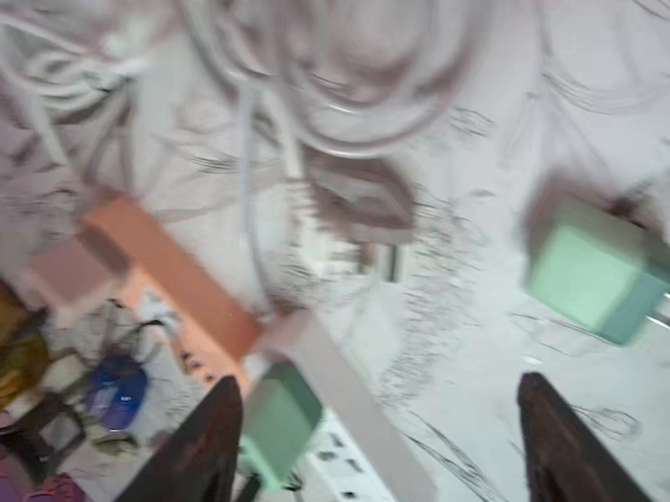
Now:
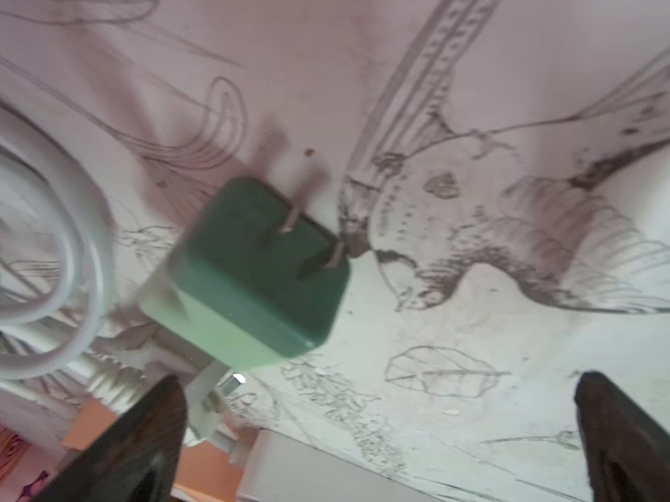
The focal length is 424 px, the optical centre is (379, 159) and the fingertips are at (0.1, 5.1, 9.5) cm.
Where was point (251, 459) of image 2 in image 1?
[291, 325]
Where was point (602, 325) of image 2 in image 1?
out of view
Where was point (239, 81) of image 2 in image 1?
out of view
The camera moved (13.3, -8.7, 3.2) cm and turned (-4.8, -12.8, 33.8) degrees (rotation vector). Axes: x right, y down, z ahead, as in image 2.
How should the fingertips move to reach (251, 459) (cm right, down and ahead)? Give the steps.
Match in image 1: (291, 325)
Lens distortion: small
Corrected for the turn = (291, 325) rotated by (4.8, 12.8, -33.8) degrees = (477, 281)
Parallax in x = 477 − 251 = 226 px
Pixels from centre = 477 − 379 = 98 px
Depth = (focal length × move right − pixels from centre × move ahead) / parallax = (424 × 13.3 − 98 × 3.2) / 226 = (5639.2 − 313.6) / 226 = 5325.6 / 226 = 23.6 cm
Right of the camera ≈ -7.1 cm
Down from the camera ≈ 15.6 cm
Offset = (right, down, depth) − fingertips = (-7.1, 15.6, 23.6) − (0.1, 5.1, 9.5) = (-7.2, 10.5, 14.1) cm
Between the fingers? no
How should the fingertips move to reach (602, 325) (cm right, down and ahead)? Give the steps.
Match in image 1: out of view, so can't triangulate
Depth by eye ≈ 11.1 cm
Right of the camera ≈ 5.9 cm
Down from the camera ≈ 4.1 cm
Offset = (right, down, depth) − fingertips = (5.9, 4.1, 11.1) − (0.1, 5.1, 9.5) = (5.8, -1.0, 1.6) cm
Between the fingers? no
